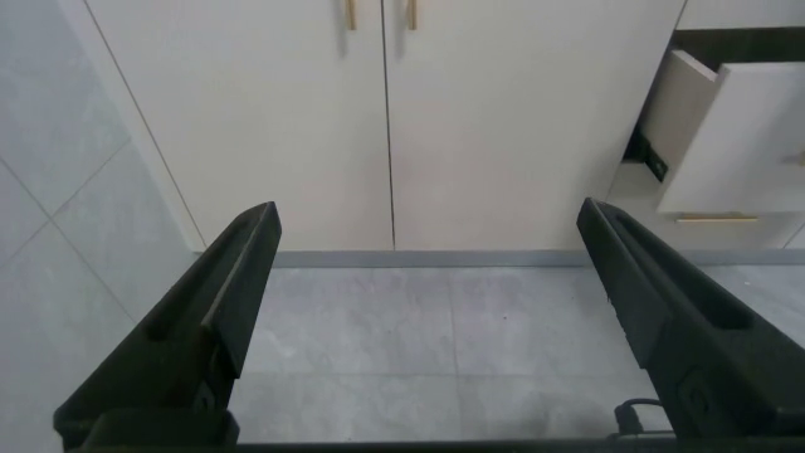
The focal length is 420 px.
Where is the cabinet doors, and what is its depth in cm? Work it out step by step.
Position in the image: (503, 113)
Opposite edges: (389, 125), (632, 125)
Size in pixels = 632 − 389 = 243 px
Actual size ≈ 41.2 cm
Distance = focal length × actual size / size in pixels = 420 × 41.2 / 243 = 71.2 cm
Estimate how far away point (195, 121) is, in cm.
70.1
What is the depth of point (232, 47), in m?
0.616
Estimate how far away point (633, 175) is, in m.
0.769
